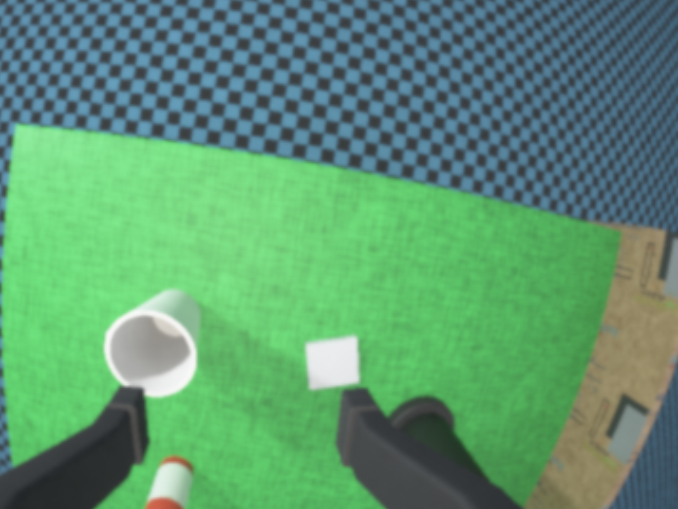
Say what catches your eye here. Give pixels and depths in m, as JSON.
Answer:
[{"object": "tile", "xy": [333, 361], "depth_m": 0.443}, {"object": "cup", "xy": [156, 344], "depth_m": 0.379}, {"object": "bottle", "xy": [168, 504], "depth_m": 0.356}]

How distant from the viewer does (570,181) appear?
53.04 inches

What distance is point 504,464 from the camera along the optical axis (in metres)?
0.535

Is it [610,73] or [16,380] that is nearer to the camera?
[16,380]

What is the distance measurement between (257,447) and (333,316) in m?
0.184

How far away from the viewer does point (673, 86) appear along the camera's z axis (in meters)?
1.415

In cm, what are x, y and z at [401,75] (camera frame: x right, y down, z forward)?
(20.6, -52.5, 117.0)

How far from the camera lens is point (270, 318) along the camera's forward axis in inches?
16.90

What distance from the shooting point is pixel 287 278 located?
42.5cm

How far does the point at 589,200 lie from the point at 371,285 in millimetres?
1323

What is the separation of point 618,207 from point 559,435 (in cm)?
123.7

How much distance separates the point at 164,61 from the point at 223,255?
2.984ft

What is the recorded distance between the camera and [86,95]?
998mm

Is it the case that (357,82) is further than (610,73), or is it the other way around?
(610,73)

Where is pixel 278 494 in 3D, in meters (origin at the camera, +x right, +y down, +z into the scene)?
(-0.062, 0.307, 0.473)

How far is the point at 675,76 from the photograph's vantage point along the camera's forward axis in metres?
1.413

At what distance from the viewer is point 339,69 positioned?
1132mm

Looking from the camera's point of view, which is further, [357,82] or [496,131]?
[496,131]
